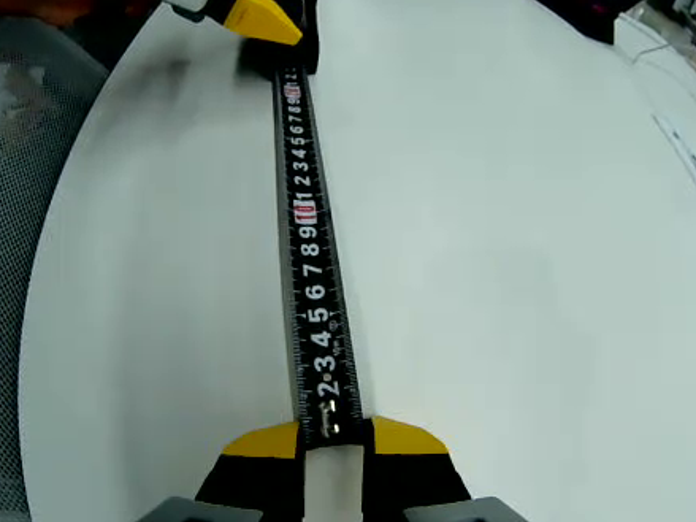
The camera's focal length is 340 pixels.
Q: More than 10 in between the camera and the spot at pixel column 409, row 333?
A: no
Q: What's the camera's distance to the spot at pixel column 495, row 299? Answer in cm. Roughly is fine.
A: That's 15 cm.
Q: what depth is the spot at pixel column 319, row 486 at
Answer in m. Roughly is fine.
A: I'd estimate 0.11 m.
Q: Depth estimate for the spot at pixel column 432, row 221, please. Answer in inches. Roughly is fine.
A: About 6 in from the camera.
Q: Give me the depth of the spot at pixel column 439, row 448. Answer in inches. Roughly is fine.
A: It's 3 in away.
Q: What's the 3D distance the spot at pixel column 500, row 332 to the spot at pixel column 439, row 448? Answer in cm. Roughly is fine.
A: 7 cm
